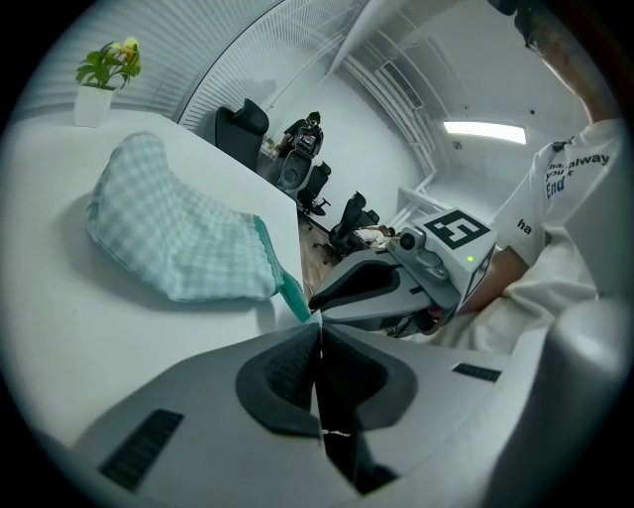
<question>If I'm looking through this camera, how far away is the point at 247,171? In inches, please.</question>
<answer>Approx. 15.2 in</answer>
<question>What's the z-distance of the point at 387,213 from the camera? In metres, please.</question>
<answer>Approx. 3.325 m</answer>
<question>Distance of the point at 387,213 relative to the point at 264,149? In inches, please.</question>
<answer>Approx. 115.8 in</answer>
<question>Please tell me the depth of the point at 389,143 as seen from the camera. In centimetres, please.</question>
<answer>Approx. 242.6 cm</answer>
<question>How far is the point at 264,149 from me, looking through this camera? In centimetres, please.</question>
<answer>Approx. 172.0 cm</answer>
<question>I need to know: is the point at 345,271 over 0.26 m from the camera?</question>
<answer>Nope</answer>
